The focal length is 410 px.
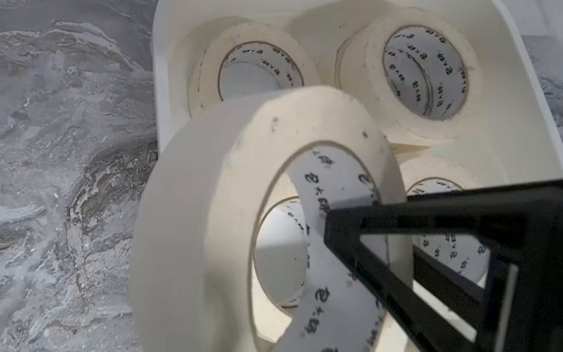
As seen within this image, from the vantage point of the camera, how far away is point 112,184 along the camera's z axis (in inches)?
12.87

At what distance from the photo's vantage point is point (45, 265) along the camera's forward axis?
0.960ft

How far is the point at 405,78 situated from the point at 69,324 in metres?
0.358

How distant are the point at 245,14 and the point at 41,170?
0.749 feet

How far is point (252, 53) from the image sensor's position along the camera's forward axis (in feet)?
1.262

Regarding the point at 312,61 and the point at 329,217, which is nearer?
the point at 329,217

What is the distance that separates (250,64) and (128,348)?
25.9cm

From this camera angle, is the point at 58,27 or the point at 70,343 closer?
the point at 70,343

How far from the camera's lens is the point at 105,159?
12.91 inches

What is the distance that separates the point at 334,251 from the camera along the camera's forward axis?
18.9 cm

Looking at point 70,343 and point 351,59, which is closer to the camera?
point 70,343

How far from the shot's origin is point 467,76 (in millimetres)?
410

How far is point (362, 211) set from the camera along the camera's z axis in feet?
0.585

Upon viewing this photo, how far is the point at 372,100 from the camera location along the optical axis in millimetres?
371

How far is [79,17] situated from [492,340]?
1.187 feet

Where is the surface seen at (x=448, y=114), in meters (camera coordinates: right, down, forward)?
(0.133, -0.050, 0.399)

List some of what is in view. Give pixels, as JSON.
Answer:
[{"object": "lifted roll", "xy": [195, 251]}]

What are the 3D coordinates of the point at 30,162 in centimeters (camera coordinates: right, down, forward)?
(-20.6, -1.0, 30.0)
